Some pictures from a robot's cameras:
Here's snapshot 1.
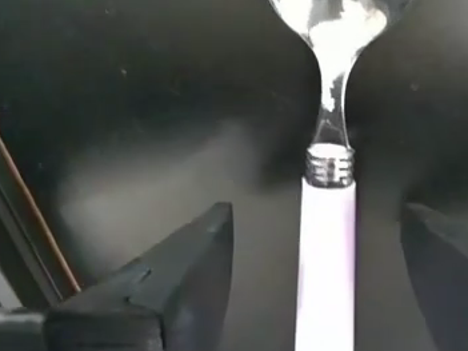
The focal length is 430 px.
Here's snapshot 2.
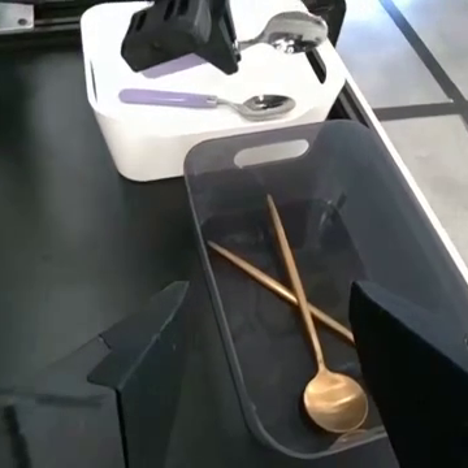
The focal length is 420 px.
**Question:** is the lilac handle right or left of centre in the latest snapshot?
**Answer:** left

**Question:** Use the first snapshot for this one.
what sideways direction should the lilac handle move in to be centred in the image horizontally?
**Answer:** left

